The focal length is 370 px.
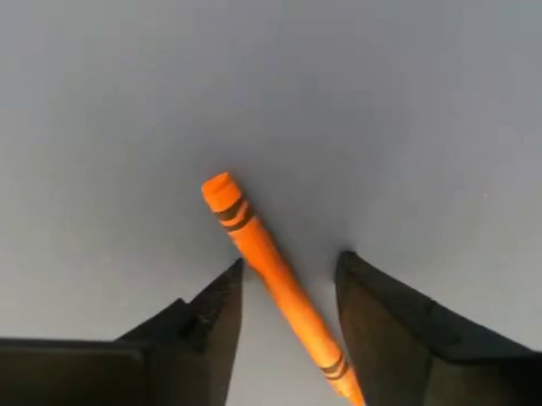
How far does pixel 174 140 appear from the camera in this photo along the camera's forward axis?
0.087m

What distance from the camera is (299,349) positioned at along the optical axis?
4.52 inches

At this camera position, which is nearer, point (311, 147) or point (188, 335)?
point (188, 335)

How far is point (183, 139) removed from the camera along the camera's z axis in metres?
0.087

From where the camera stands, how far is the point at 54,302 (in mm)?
106

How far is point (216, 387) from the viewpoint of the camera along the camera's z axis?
0.222ft

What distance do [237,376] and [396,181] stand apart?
8.0 centimetres

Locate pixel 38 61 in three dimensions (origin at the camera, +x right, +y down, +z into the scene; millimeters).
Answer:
(-52, -32, 78)

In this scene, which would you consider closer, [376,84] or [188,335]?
[188,335]

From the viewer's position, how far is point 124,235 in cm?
9.7

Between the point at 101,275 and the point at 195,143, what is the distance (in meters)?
0.049

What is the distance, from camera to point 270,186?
0.093 m

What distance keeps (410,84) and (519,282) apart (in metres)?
0.068

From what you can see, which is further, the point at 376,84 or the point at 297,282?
the point at 297,282

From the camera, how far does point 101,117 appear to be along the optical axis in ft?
0.276

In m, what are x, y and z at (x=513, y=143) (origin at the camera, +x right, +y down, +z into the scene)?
(0.058, -0.014, 0.091)

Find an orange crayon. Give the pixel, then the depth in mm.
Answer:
(263,254), 98 mm

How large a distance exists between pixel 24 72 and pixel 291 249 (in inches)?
3.06
